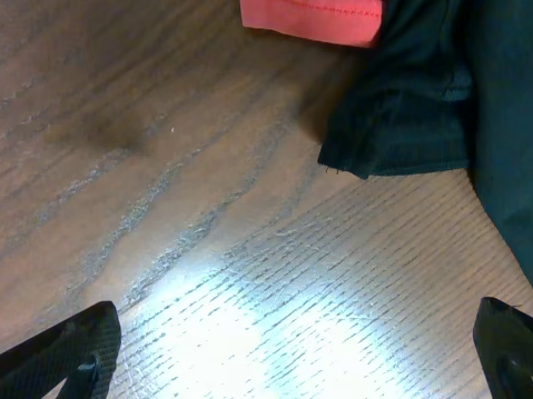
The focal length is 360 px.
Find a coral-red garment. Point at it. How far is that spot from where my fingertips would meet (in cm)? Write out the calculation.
Where the fingertips would meet: at (293, 329), depth ~ 9.5 cm
Coral-red garment: at (339, 21), depth ~ 14.1 cm
Ahead = object depth - fingertip depth = 14.1 - 9.5 = 4.6 cm
Right of the fingertips ~ 1.8 cm
Down from the fingertips ~ -10.4 cm
Total distance = sqrt(ahead**2 + right**2 + down**2) = sqrt(4.6**2 + 1.8**2 + (-10.4)**2) = 11.5 cm
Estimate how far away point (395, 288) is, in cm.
18.6
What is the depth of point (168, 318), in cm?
16.7
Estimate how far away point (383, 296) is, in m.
0.186
